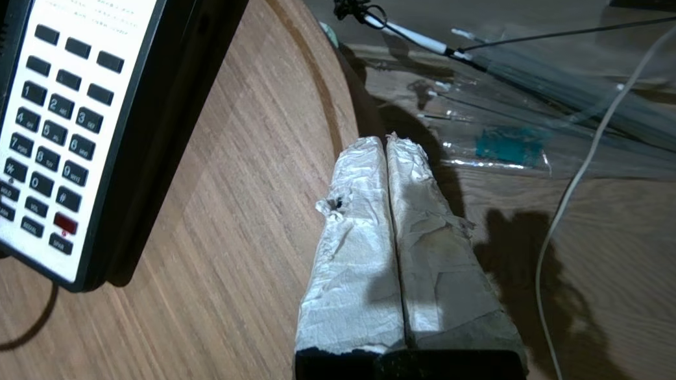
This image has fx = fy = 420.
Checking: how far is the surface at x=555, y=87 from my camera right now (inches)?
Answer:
22.9 in
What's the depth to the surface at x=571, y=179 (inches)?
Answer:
28.6 in
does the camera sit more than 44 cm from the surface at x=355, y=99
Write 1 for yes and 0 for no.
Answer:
0
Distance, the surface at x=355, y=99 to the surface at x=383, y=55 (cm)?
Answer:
61.9 cm
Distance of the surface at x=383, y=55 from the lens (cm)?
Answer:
79.9 cm
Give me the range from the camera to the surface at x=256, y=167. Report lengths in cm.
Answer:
24.1 cm
